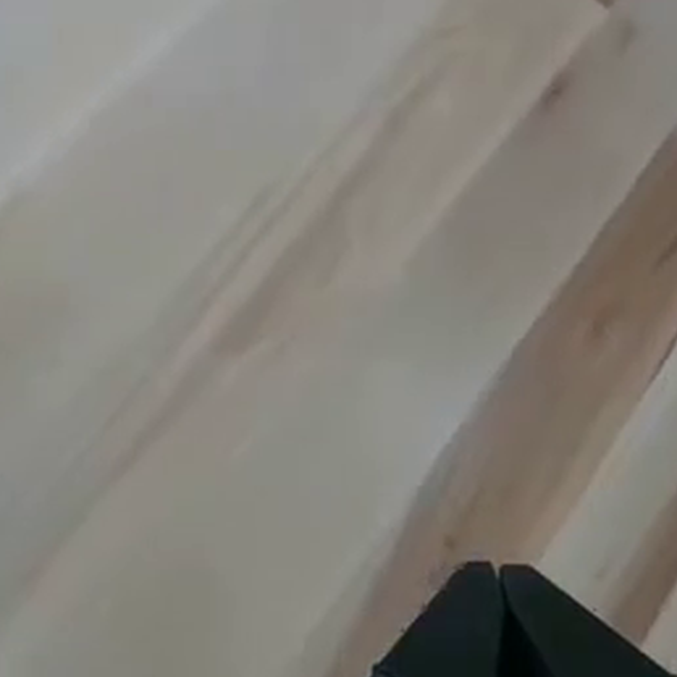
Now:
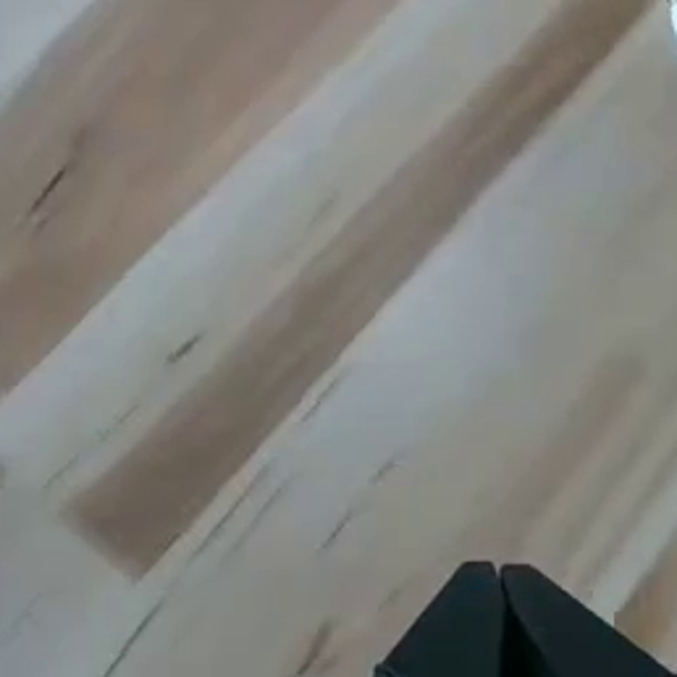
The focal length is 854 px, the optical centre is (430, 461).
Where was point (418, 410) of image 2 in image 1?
out of view
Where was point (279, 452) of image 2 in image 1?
out of view
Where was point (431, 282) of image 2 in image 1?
[676, 609]
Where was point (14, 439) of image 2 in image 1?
out of view
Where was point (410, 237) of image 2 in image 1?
[660, 579]
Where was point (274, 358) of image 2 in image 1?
out of view
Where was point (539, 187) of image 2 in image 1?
out of view
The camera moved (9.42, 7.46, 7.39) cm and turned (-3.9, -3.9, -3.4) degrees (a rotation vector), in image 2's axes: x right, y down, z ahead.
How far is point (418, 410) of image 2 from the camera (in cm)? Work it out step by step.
In image 1: out of view, so can't triangulate
Depth by eye ≈ 19.1 cm
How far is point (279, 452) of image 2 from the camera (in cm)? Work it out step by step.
In image 1: out of view, so can't triangulate
Depth by eye ≈ 18.2 cm
